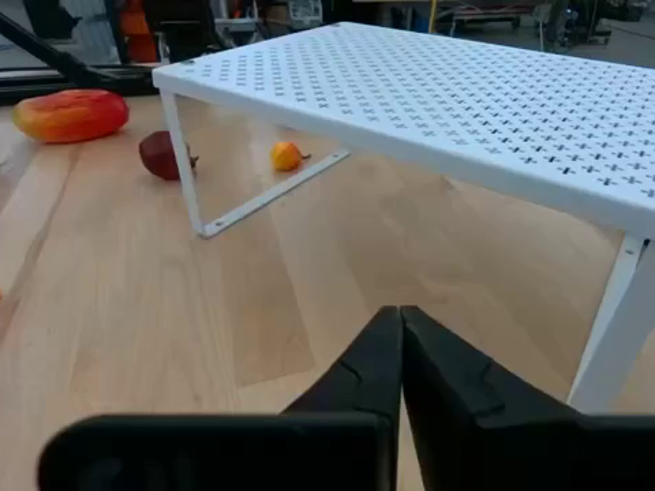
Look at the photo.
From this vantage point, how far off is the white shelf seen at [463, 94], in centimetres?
25.3 centimetres

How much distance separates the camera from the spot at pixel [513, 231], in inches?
15.0 inches

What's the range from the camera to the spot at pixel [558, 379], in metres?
0.255 metres

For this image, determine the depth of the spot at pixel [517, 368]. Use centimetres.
26.2 centimetres

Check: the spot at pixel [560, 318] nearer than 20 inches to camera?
yep

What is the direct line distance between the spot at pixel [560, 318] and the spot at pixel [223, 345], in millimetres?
228 millimetres

